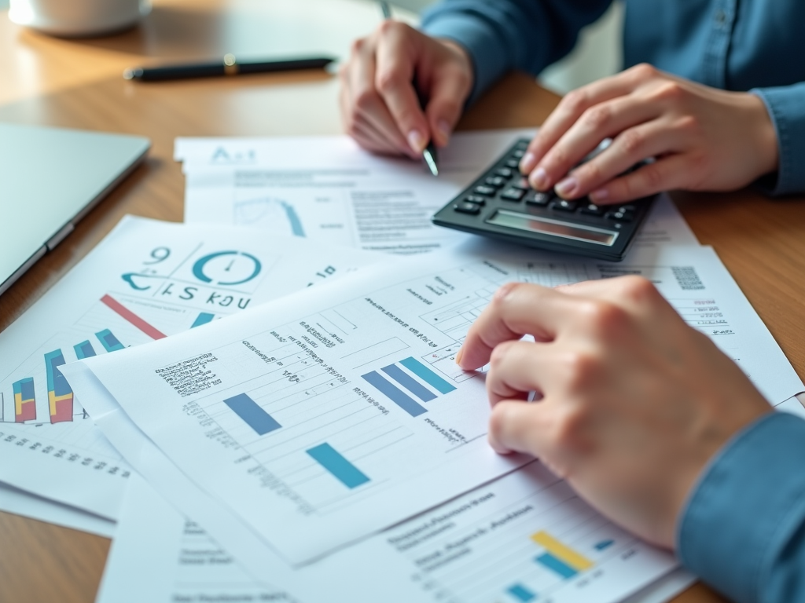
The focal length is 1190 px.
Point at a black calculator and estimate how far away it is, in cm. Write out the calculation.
Position in the image: (542, 213)
Opposite edges: (453, 199), (635, 233)
Apparent span = √((635 - 453)² + (233 - 199)²) = 185 px
Real span ≈ 9.4 cm
Depth = focal length · real span / apparent span = 1190 · 9.4 / 185 = 60.5 cm
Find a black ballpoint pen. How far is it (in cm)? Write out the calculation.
Position in the image: (223, 68)
Opposite edges: (123, 74), (332, 60)
Apparent span = √((332 - 123)² + (74 - 60)²) = 209 px
Real span ≈ 13.6 cm
Depth = focal length · real span / apparent span = 1190 · 13.6 / 209 = 77.4 cm
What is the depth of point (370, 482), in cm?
47.0
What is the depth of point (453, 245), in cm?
60.7
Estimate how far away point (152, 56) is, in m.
0.80
